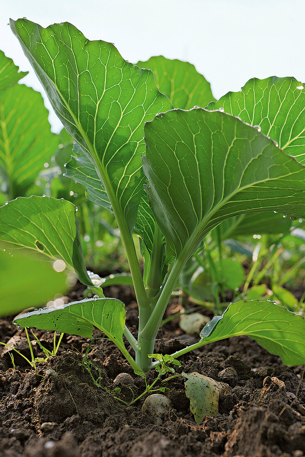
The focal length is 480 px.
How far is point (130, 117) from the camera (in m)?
0.382
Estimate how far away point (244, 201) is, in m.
0.358
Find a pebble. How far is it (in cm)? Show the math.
Pixel: (157, 406)
Edge pixels: (143, 403), (168, 410)
Apparent span = √((168 - 143)² + (410 - 403)²) = 26 px
Physical span ≈ 2.0 cm
Distance from the camera = focal length × physical span / apparent span = 480 × 2.0 / 26 = 36.9 cm
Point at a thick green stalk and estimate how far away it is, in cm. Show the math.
Pixel: (164, 297)
Edge pixels: (145, 339), (187, 244)
Apparent span = √((187 - 145)² + (339 - 244)²) = 104 px
Physical span ≈ 8.5 cm
Distance from the camera = focal length × physical span / apparent span = 480 × 8.5 / 104 = 39.2 cm
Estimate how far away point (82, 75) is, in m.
0.362
